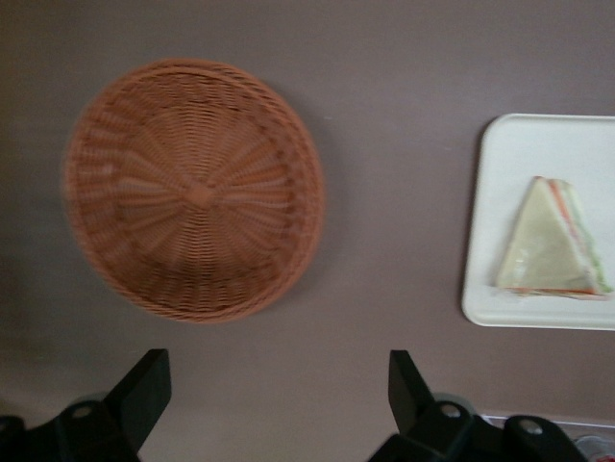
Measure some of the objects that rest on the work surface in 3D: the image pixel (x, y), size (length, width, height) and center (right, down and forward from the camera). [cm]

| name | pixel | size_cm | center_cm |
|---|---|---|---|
| brown wicker basket | [193, 189] | [28.3, 28.2, 5.9] | [-12.6, -4.0, 43.7] |

